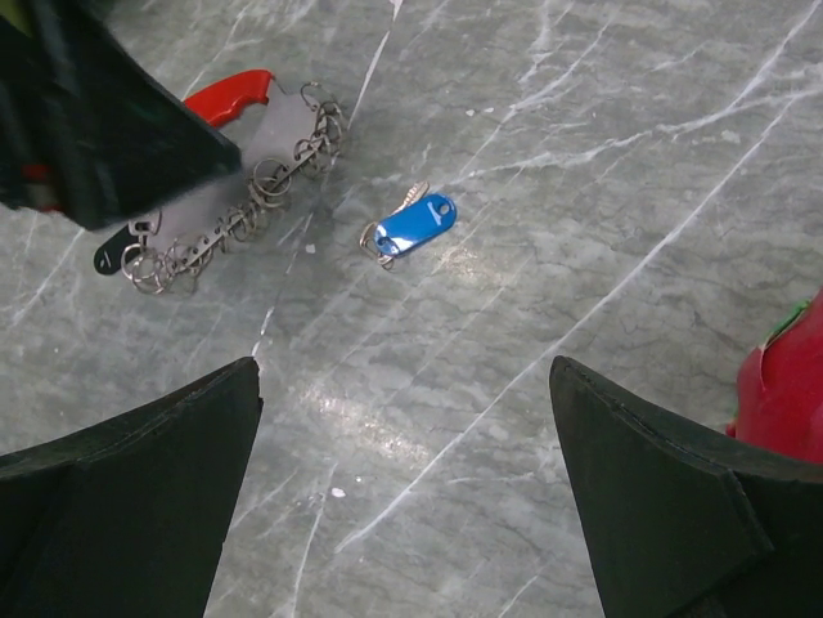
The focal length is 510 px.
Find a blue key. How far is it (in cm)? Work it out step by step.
Pixel: (409, 228)
Edge pixels: (377, 246), (453, 203)
Apparent size = sqrt((453 - 377)^2 + (246 - 203)^2) = 87 px
True size: about 4.9 cm
Depth = focal length * true size / apparent size = 510 * 4.9 / 87 = 28.7 cm
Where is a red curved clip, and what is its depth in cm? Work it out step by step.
Pixel: (221, 102)
Edge pixels: (223, 79), (240, 112)
Apparent size = sqrt((240 - 223)^2 + (112 - 79)^2) = 37 px
True size: about 2.5 cm
Depth = focal length * true size / apparent size = 510 * 2.5 / 37 = 34.5 cm
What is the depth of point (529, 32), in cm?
27.9
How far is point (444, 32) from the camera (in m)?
0.293
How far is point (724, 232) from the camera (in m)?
0.243
